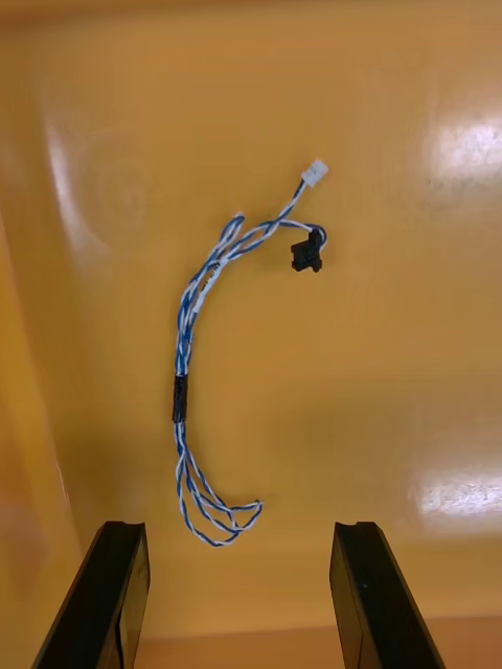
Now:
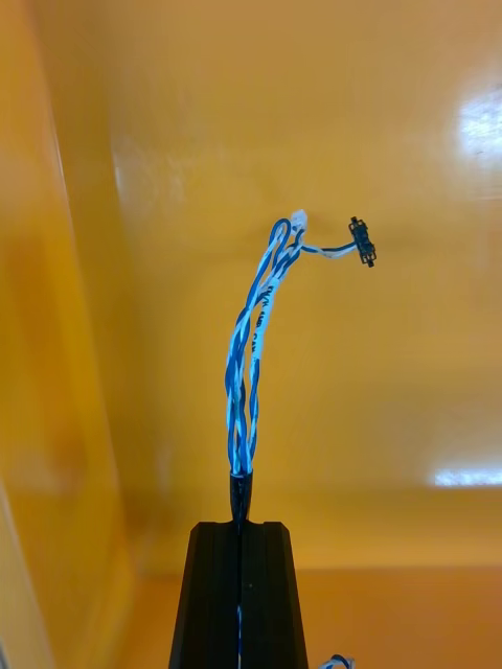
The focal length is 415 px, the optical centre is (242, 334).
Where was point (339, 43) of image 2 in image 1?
[281, 137]
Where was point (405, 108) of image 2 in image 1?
[349, 197]
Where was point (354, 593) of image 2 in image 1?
[323, 662]
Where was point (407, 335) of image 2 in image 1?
[363, 410]
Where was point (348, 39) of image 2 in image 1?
[290, 134]
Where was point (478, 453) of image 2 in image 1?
[439, 518]
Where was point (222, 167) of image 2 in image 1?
[171, 257]
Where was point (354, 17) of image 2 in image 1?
[294, 113]
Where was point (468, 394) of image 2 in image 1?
[425, 464]
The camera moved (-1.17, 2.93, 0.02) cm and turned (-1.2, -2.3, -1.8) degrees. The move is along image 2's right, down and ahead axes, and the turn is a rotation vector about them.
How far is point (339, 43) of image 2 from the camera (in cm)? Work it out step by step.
Match in image 1: (281, 137)
Lens distortion: small
With the camera's turn undone = (281, 137) rotated by (1.2, 2.3, 1.8) degrees = (305, 127)
Shift in y = 127 - 43 = 84 px
Pixels from centre = 127 - 334 = -207 px
Depth = (focal length · move down - pixels from centre · move ahead) / shift = (415 · 2.93 - (-207) · 0.02) / 84 = (1215.95 - (-4.14)) / 84 = 1220.09 / 84 = 14.5 cm
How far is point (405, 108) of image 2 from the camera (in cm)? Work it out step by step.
Match in image 1: (349, 197)
Lens distortion: small
With the camera's turn undone = (349, 197) rotated by (1.2, 2.3, 1.8) degrees = (372, 189)
Shift in y = 189 - 108 = 81 px
Pixels from centre = 189 - 334 = -145 px
Depth = (focal length · move down - pixels from centre · move ahead) / shift = (415 · 2.93 - (-145) · 0.02) / 81 = (1215.95 - (-2.9)) / 81 = 1218.85 / 81 = 15.0 cm
